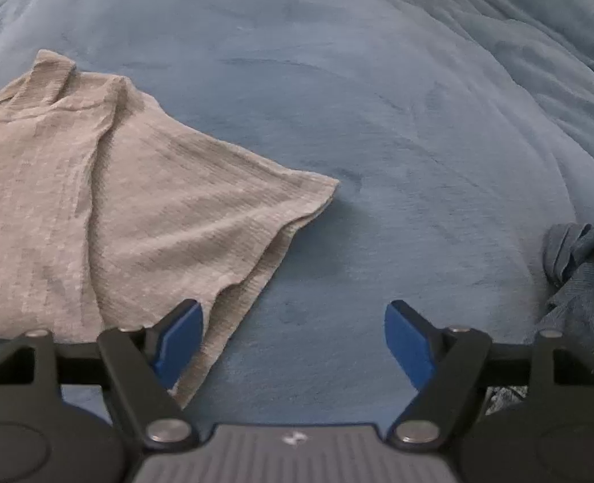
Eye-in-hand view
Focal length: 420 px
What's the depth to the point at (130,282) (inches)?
8.0 in from the camera.
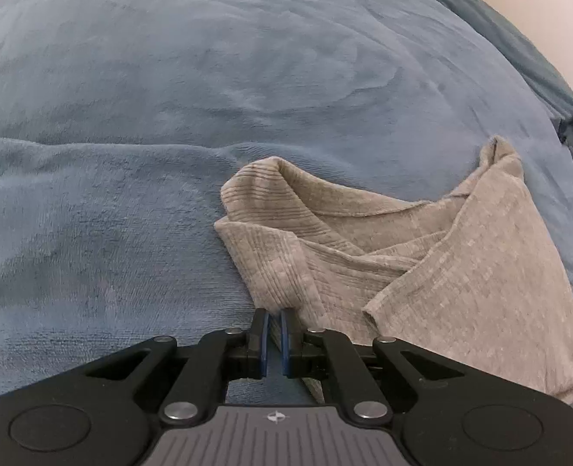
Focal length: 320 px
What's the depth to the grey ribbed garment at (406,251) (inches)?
6.7 in from the camera.
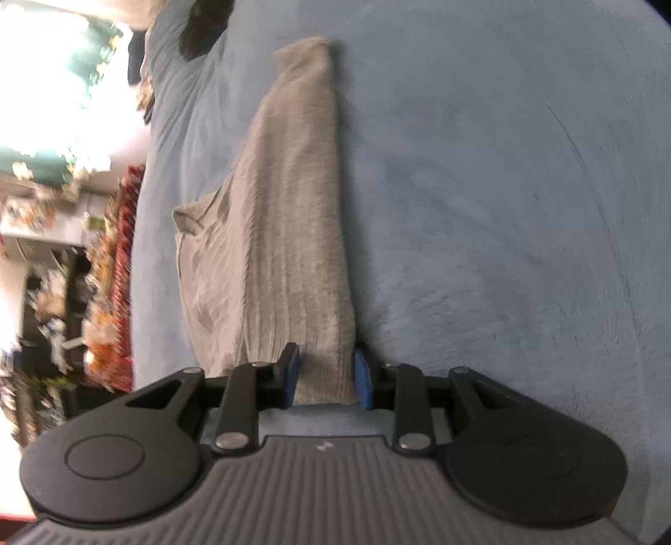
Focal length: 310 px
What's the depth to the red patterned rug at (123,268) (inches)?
45.4 in from the camera.
